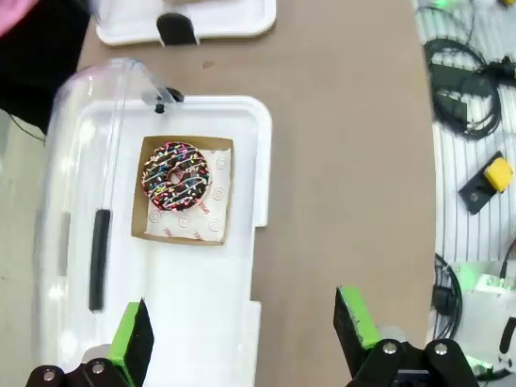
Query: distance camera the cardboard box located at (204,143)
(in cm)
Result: Roughly 46.4 cm.
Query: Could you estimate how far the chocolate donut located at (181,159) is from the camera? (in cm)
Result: The chocolate donut located at (181,159) sits about 44.2 cm away.
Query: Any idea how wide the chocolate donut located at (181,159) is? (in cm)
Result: I'd estimate 9.2 cm.
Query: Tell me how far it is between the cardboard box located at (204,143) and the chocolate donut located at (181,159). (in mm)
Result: My estimate is 44 mm.
